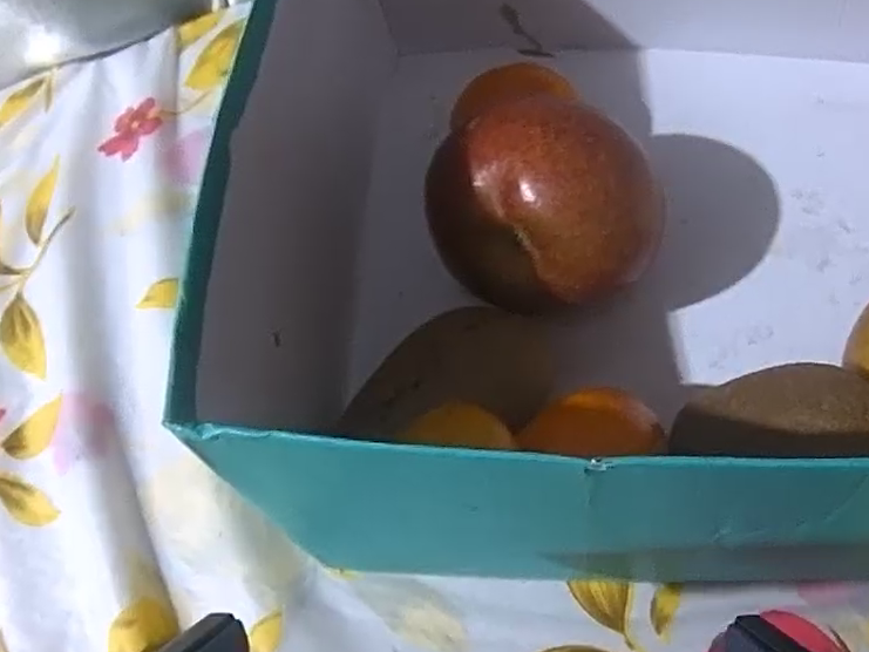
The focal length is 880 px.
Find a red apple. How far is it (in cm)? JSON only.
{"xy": [544, 206], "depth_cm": 22.5}
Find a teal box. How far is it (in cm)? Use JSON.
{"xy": [714, 506], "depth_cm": 16.2}
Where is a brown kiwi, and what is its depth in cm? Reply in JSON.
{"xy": [791, 412], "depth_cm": 19.6}
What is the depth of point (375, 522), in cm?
19.3
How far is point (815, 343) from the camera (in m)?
0.262
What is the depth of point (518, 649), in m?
0.239
